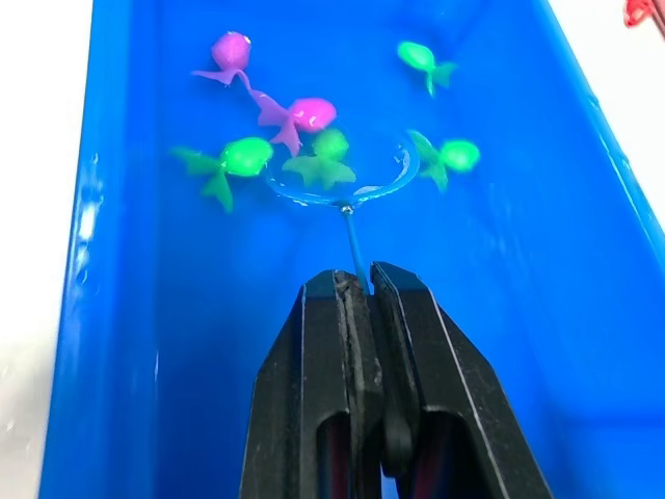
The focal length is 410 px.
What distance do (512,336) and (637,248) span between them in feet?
0.229

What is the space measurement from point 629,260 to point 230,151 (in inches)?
6.81

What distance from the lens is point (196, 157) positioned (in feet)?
0.605

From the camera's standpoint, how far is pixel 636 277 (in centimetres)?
16.2

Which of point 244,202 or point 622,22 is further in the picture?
point 622,22

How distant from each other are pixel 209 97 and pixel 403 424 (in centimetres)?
18.6

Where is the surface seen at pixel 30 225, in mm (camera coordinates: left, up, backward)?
(127, 10, -172)

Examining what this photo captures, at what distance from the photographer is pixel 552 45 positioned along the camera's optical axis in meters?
0.193

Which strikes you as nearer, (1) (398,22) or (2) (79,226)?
(2) (79,226)

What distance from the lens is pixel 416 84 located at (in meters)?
0.249

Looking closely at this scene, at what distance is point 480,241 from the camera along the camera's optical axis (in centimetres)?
22.0

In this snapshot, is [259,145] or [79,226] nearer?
[79,226]

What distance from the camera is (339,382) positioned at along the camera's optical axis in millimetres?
59

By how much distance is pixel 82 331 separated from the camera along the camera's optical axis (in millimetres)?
86

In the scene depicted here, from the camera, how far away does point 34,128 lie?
0.190 meters

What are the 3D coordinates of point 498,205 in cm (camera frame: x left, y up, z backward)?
(-9.2, 2.4, -22.5)

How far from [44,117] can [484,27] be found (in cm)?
23.6

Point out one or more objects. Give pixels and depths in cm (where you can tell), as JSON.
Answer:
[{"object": "fish", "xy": [333, 145], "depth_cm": 19.9}, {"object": "thin blue net", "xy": [343, 187]}]
